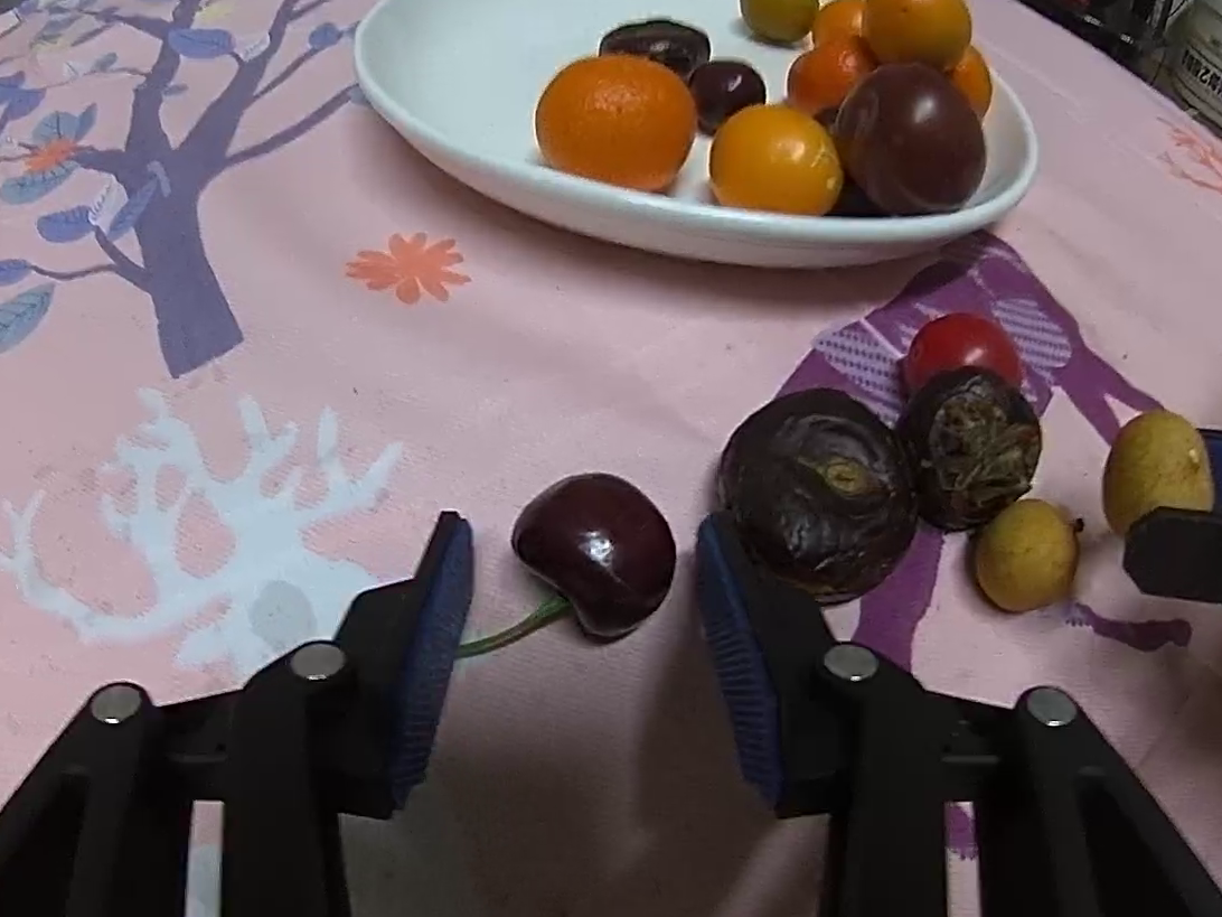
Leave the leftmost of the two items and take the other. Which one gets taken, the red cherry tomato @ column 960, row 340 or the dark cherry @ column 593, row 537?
the red cherry tomato
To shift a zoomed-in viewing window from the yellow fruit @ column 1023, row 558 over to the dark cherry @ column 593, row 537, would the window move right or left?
left
